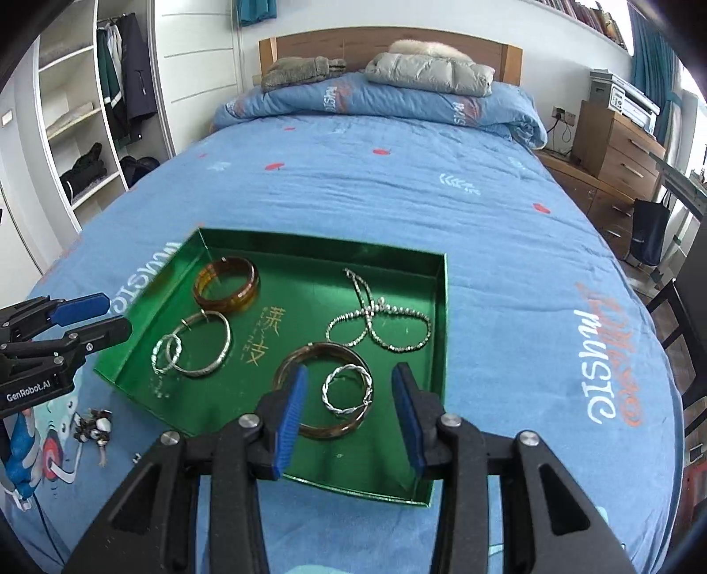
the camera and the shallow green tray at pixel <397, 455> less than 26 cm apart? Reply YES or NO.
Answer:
YES
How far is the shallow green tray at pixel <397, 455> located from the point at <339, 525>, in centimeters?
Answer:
Estimated: 6.5 cm.
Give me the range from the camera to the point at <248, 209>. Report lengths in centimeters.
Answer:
Somewhere near 39.3 cm.
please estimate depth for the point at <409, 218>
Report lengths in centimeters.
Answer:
It's roughly 36.9 cm from the lens.
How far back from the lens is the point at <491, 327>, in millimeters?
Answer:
About 235 mm from the camera.
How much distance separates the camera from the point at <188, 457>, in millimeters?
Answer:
Estimated at 61 mm.
